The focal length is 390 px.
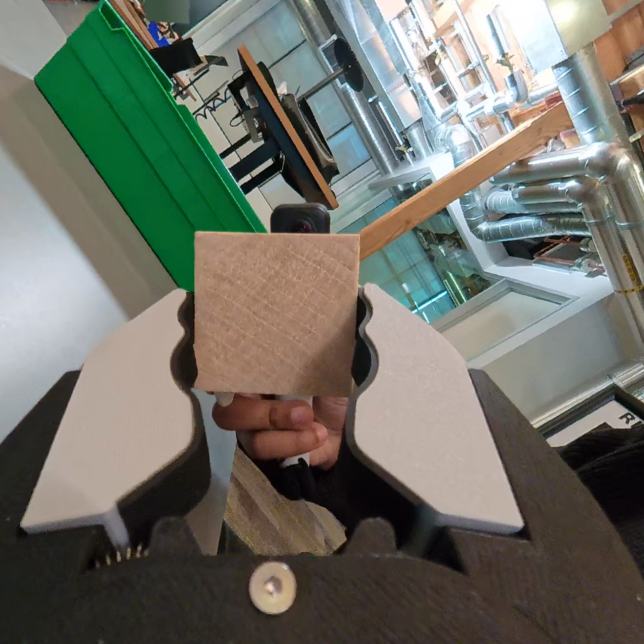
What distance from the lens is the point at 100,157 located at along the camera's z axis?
0.367 metres

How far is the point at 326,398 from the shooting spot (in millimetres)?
264

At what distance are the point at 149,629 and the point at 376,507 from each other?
0.041 m

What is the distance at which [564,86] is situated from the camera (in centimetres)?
250.9

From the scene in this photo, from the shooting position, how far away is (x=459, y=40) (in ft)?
13.969

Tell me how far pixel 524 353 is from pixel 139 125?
10.835 ft

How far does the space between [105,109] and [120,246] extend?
145 mm

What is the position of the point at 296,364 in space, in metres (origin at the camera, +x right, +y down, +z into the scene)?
(-0.009, 0.013, 0.124)

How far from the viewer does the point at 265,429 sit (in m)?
0.235

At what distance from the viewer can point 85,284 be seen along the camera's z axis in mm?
241

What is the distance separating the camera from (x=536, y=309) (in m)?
3.707

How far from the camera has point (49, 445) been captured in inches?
2.68

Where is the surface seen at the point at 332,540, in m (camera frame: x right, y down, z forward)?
(0.043, 1.408, 2.570)

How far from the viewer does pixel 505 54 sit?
8.842 ft

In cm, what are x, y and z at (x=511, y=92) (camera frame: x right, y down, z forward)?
(126.6, -157.7, 285.9)
